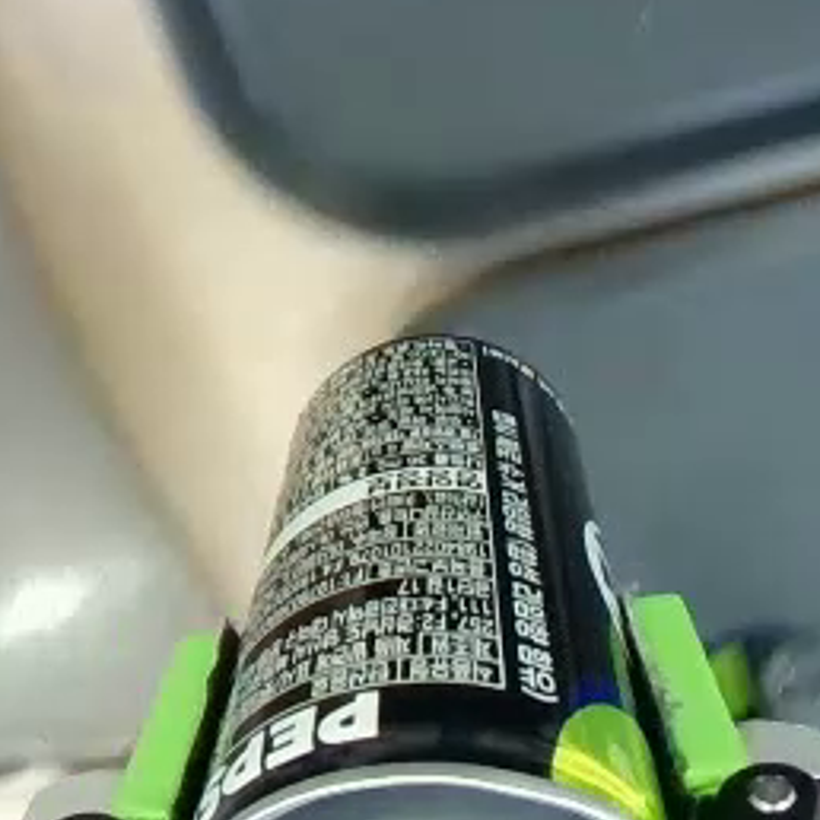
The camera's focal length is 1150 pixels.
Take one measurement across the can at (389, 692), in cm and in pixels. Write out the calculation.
Actual size ≈ 4.3 cm
Endpoints: (227, 699), (631, 683)
Size in pixels = sqrt((631 - 227)^2 + (699 - 683)^2) = 404 px
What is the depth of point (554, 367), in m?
0.30
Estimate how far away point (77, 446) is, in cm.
32.8
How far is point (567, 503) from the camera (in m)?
0.15
